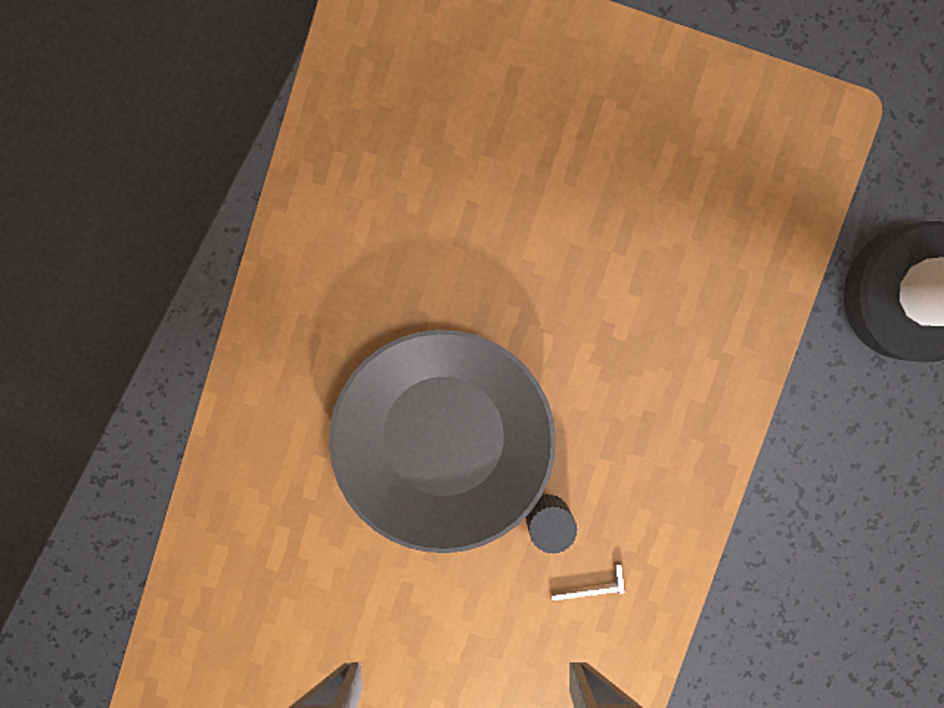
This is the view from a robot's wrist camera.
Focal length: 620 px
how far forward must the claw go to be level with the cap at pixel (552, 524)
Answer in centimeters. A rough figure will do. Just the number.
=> 26
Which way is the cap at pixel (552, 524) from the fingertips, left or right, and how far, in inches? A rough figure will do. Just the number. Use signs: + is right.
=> +2
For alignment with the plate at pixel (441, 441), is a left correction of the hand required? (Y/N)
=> Y
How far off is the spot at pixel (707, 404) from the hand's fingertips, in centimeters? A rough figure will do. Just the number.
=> 33
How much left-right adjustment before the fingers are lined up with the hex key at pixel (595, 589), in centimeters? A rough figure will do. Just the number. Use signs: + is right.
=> +9
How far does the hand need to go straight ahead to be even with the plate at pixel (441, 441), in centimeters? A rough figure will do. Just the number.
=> 28
